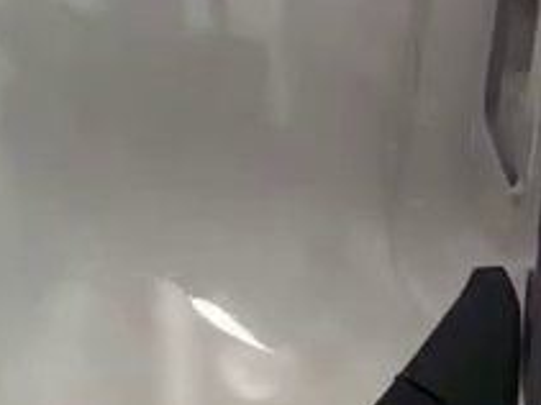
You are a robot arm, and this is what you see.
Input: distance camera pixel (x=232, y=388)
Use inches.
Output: 8.5 inches
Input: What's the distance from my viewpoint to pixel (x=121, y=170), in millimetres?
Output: 207 millimetres
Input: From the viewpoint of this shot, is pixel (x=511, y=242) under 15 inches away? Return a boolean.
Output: true
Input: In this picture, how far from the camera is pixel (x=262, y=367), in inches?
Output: 8.5 inches
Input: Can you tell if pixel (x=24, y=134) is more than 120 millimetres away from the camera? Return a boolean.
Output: true
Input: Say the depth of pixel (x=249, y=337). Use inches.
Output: 8.5 inches
